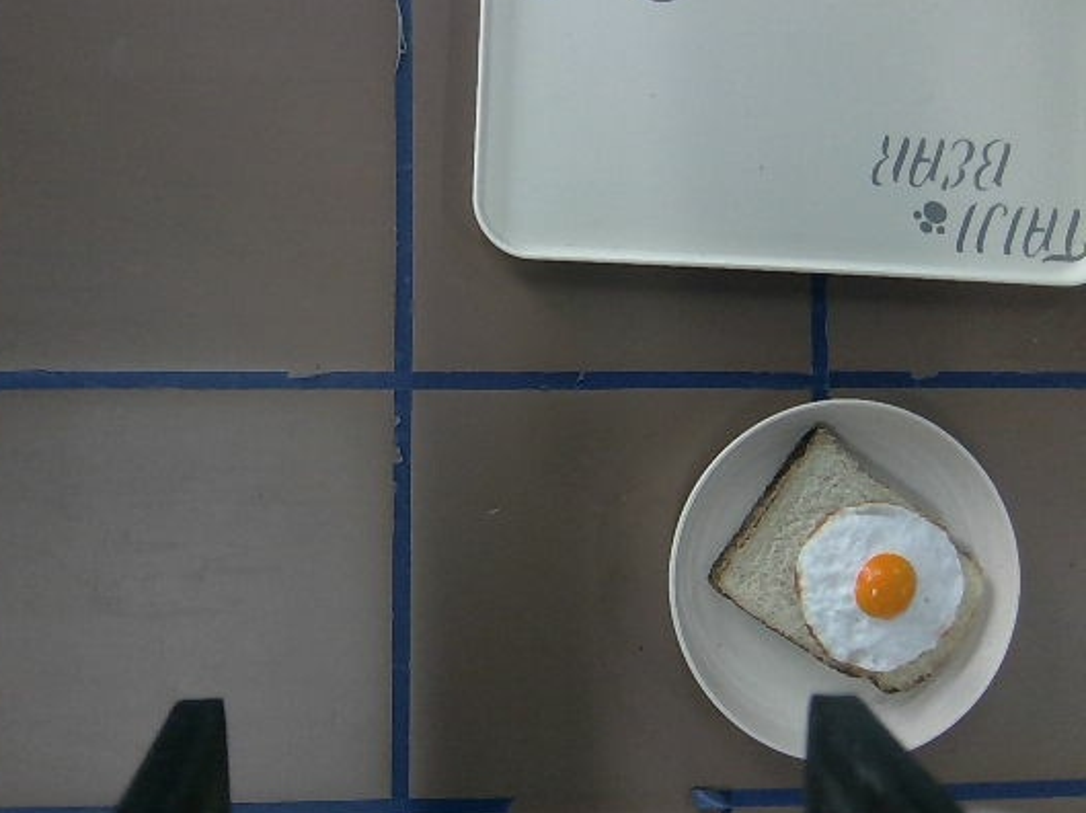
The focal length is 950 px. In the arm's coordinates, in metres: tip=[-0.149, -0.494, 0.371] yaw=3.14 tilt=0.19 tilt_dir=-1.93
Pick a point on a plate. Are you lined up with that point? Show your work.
Plate: at (760, 680)
Going straight down, the gripper lands at: (419, 529)
Error right in the picture ≈ 0.189 m
Error up in the picture ≈ -0.088 m
Picture right, in the arm's axes = (cos(yaw), sin(yaw)) = (cos(3.14), sin(3.14)) = (-1.000, 0.002)
Picture up, in the arm's axes = (-sin(yaw), cos(yaw)) = (-0.002, -1.000)
Move = error right · picture right + error up · picture up = 0.189 · (-1.000, 0.002) + (-0.088) · (-0.002, -1.000) = (-0.189, 0.088) m
New position = tip + move = (-0.149, -0.494) + (-0.189, 0.088) = (-0.338, -0.406) m
Distance to move = √((-0.189)² + 0.088²) = 0.208 m
Lined up (within 0.02 m)? 0.208 ≥ 0.02, so no
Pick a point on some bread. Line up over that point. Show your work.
Bread: at (824, 479)
Going straight down, the gripper lands at: (419, 529)
Error right in the picture ≈ 0.223 m
Error up in the picture ≈ 0.023 m
Picture right, in the arm's axes = (cos(yaw), sin(yaw)) = (cos(3.14), sin(3.14)) = (-1.000, 0.002)
Picture up, in the arm's axes = (-sin(yaw), cos(yaw)) = (-0.002, -1.000)
Move = error right · picture right + error up · picture up = 0.223 · (-1.000, 0.002) + 0.023 · (-0.002, -1.000) = (-0.223, -0.023) m
New position = tip + move = (-0.149, -0.494) + (-0.223, -0.023) = (-0.372, -0.517) m
Distance to move = √((-0.223)² + (-0.023)²) = 0.224 m
Already lined up (within 0.02 m)? 0.224 ≥ 0.02, so no
